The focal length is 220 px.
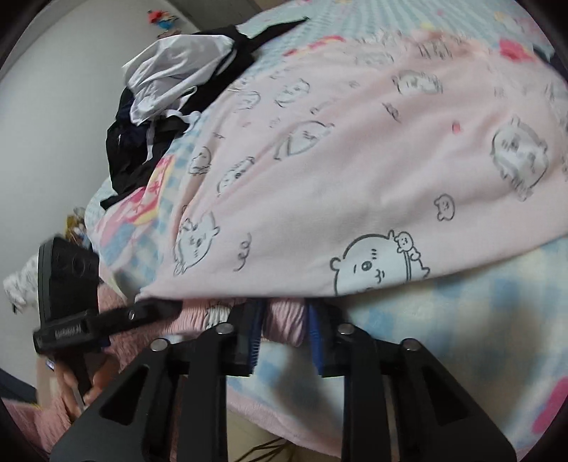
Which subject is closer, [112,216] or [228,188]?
[228,188]

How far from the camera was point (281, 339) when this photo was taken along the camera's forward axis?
4.01 inches

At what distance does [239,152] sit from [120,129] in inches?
18.15

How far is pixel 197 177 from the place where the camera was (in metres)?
0.22

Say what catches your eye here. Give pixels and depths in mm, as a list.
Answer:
- ribbed pink waistband (284,316): 101 mm

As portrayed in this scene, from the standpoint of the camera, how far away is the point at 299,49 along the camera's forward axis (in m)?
0.27

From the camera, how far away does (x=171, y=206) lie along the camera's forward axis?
0.23 m

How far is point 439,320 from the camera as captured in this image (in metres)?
0.07

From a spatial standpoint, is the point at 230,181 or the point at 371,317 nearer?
the point at 371,317

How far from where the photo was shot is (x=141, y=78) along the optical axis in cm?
29.0

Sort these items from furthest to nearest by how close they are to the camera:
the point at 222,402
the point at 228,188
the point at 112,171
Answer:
the point at 112,171 → the point at 228,188 → the point at 222,402

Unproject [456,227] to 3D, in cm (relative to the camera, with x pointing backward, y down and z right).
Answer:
(-7.1, -0.2, 7.4)

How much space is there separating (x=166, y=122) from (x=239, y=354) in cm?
42.8

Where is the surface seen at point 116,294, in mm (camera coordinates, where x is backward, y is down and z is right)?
(-201, 74, -200)

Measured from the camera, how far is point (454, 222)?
0.07 meters

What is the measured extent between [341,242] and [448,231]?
0.162 ft

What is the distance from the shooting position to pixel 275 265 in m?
0.10

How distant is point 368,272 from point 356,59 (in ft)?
0.70
